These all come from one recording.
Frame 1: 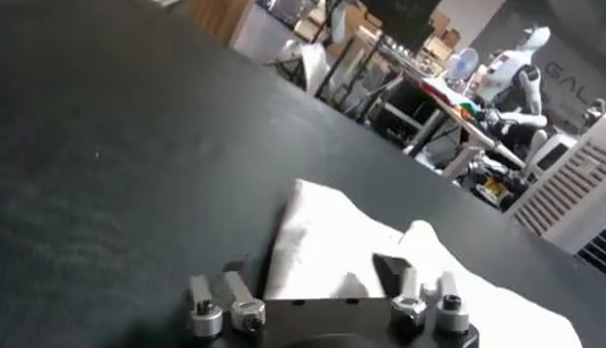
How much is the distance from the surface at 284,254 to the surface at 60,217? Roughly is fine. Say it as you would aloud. thirteen centimetres
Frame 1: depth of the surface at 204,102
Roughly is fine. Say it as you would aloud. thirty-seven centimetres
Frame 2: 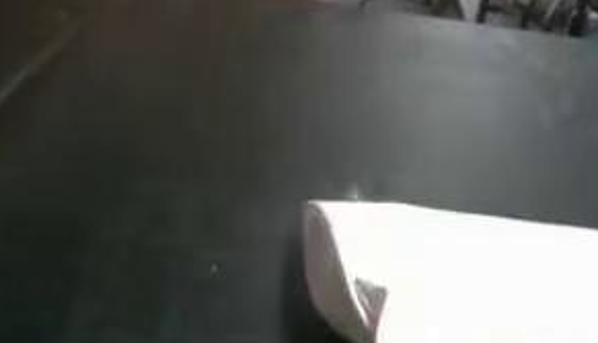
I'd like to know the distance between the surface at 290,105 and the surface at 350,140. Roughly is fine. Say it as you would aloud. five centimetres
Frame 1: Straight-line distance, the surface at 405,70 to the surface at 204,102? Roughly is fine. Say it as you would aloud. two hundred fourteen centimetres
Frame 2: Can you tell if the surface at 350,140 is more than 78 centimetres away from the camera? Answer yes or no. no
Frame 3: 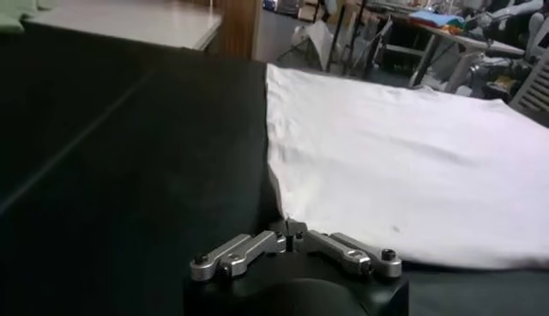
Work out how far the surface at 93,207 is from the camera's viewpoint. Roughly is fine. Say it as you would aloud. twenty-five centimetres
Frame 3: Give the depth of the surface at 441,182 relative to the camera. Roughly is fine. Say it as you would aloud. thirty-six centimetres
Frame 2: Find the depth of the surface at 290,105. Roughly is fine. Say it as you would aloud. forty centimetres
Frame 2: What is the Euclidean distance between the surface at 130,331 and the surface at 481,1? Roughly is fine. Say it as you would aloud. three hundred twenty-five centimetres
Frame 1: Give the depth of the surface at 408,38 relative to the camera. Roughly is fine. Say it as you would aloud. two hundred eleven centimetres
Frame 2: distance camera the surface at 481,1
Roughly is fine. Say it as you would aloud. three hundred twenty-three centimetres
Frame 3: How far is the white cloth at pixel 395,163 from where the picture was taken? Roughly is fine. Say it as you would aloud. thirty-eight centimetres
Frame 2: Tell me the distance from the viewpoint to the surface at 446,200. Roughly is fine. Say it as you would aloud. thirty-three centimetres
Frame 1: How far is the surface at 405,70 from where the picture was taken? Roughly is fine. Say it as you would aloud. two hundred twenty-nine centimetres
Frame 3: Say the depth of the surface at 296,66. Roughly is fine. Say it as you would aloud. three hundred twenty-four centimetres
